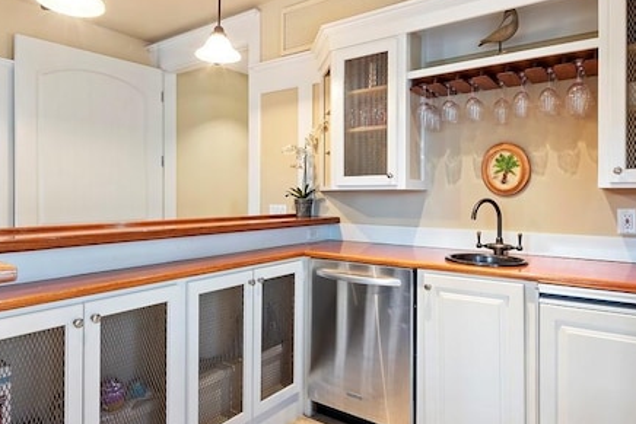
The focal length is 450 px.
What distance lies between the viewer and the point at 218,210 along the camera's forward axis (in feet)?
14.8

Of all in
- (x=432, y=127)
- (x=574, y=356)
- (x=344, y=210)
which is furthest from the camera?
(x=344, y=210)

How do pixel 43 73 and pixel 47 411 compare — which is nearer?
pixel 47 411

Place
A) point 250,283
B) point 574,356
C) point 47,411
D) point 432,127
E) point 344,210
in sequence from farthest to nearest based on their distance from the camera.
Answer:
point 344,210, point 432,127, point 250,283, point 574,356, point 47,411

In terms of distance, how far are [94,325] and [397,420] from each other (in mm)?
1494

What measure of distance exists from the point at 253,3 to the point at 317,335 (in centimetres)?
261

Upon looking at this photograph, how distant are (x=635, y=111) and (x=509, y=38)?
75cm

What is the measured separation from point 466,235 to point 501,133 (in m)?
0.62

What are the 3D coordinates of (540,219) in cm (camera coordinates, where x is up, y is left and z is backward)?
(-3, -118, -243)

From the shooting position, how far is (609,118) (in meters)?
1.93

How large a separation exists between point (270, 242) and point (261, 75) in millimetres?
1530

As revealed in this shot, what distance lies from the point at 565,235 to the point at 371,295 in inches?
41.4

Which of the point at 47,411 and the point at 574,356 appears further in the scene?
the point at 574,356

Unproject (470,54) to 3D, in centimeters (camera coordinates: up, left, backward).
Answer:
(91, -88, -255)

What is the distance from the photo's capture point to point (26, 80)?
327 cm

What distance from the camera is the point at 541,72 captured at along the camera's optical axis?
222 centimetres

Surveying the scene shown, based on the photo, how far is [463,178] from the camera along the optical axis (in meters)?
2.66

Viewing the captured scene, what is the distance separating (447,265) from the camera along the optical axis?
2.09 meters

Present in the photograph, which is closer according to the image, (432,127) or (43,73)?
(432,127)

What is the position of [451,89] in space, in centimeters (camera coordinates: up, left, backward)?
(72, -77, -257)

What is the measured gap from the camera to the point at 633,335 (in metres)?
1.69

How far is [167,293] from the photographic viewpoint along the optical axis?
5.90 feet

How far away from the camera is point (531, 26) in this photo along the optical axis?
235 cm
